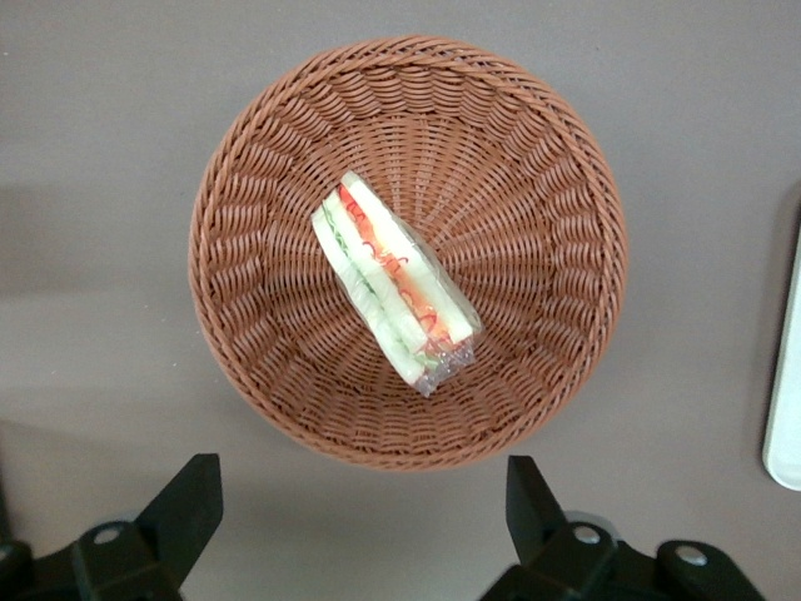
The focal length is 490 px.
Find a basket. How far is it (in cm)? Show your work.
Location: (471, 149)
Opposite edges: (227, 133), (588, 374)
Span in pixels = sqrt((588 - 227)^2 + (374 - 133)^2) = 434 px
True span ≈ 28.7 cm
Depth = focal length * true span / span in pixels = 490 * 28.7 / 434 = 32.4 cm
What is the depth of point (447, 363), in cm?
26.1
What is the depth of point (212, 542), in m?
0.45
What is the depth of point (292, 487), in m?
0.43
